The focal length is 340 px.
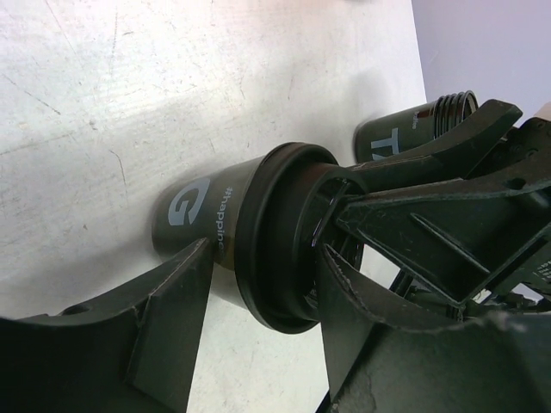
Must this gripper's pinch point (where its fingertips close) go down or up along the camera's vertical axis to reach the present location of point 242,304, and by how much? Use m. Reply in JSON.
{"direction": "down", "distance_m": 0.023}

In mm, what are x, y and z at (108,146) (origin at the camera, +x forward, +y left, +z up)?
(185, 90, 35)

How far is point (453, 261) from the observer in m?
0.169

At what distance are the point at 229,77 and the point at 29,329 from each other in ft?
0.777

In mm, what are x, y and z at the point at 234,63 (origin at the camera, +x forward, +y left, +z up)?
(254, 29, 111)

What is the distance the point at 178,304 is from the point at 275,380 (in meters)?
0.228

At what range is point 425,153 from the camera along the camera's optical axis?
19.6cm

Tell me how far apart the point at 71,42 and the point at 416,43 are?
1.805 feet

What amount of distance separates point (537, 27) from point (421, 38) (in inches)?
6.65

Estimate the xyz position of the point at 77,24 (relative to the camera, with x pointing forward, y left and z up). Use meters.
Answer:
(0.172, 0.101, 0.096)

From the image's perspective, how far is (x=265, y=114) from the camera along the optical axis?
11.00 inches

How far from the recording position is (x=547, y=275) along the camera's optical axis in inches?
7.51

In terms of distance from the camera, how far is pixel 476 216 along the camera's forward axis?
0.161 m

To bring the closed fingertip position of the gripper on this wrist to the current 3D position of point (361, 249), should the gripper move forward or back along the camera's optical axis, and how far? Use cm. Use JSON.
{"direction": "forward", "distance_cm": 2.6}

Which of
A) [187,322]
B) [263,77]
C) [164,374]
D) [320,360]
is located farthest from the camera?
[320,360]

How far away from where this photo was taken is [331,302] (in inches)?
3.92

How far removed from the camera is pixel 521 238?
0.157 m

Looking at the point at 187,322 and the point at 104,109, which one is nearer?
the point at 187,322

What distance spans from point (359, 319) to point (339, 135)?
0.320m

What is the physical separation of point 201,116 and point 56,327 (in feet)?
0.670

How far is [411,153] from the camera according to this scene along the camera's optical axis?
0.199m

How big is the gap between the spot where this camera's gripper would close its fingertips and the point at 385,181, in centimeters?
9.0

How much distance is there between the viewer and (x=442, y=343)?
0.041 meters

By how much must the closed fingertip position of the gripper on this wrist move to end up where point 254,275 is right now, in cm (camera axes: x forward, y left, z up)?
(-1.8, 0.2, -0.8)

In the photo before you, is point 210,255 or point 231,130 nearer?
point 210,255

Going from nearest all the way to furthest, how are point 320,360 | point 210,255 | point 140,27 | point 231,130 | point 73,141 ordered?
1. point 210,255
2. point 73,141
3. point 140,27
4. point 231,130
5. point 320,360

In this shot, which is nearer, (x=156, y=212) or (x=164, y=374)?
(x=164, y=374)
